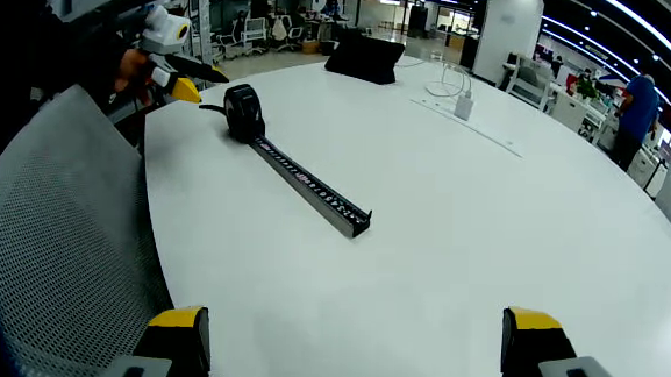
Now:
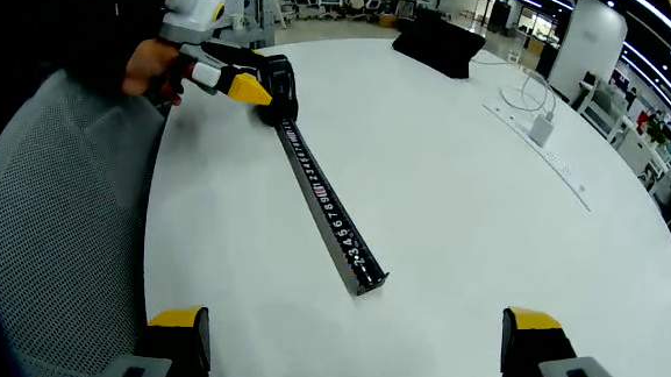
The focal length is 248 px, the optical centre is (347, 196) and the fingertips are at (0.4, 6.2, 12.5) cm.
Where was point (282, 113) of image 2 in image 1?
[252, 131]
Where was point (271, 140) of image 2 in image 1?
[247, 154]
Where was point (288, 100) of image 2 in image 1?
[256, 120]
